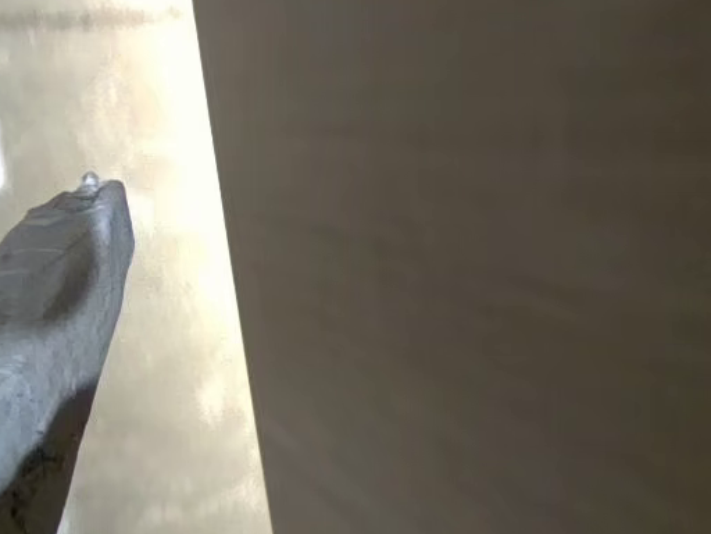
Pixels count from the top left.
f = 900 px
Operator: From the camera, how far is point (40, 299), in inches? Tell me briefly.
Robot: From the viewpoint of this photo, point (40, 299) is 3.8 inches away.
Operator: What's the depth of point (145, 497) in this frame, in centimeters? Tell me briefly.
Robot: The z-distance from the camera to point (145, 497) is 61.4 centimeters.
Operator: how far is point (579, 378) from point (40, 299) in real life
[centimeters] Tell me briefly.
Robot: Point (40, 299) and point (579, 378) are 10.2 centimeters apart.
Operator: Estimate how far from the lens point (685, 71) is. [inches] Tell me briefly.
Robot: The depth of point (685, 71) is 5.0 inches.
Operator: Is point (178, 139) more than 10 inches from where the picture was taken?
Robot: Yes
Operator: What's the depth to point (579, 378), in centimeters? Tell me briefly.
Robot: Point (579, 378) is at a depth of 16.4 centimeters.
